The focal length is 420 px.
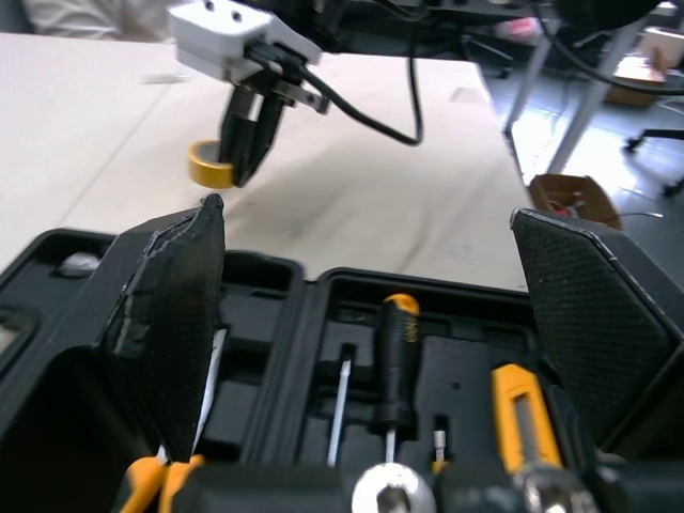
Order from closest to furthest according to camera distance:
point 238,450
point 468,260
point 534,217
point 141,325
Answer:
point 141,325
point 534,217
point 238,450
point 468,260

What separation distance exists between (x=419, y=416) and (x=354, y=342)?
5.4 centimetres

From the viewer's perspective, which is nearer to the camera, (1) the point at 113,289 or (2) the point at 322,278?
(1) the point at 113,289

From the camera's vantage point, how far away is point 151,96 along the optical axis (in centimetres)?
56.6

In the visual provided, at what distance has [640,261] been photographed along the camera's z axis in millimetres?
66

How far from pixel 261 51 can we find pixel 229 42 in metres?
0.021

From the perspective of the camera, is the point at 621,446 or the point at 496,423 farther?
the point at 496,423

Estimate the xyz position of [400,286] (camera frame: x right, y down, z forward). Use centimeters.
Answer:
(3.6, 2.0, 26.8)

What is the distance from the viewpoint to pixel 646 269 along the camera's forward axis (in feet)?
0.211

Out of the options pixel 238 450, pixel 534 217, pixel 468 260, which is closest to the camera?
pixel 534 217

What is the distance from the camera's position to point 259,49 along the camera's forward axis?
22.9cm

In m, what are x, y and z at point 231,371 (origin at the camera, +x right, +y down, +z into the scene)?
(-0.062, 0.065, 0.233)

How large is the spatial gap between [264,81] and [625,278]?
0.774 ft

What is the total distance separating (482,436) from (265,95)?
23.9cm

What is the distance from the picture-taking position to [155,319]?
0.060 metres

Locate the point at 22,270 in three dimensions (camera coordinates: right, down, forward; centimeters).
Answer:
(-21.1, 1.1, 27.4)

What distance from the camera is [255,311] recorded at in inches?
10.13

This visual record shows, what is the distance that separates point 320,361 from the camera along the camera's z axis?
0.779 feet

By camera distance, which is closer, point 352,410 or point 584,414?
point 584,414

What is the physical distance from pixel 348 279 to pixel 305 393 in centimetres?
7.9

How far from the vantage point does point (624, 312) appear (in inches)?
2.45

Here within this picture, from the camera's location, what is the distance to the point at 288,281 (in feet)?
0.911

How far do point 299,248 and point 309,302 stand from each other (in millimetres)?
79
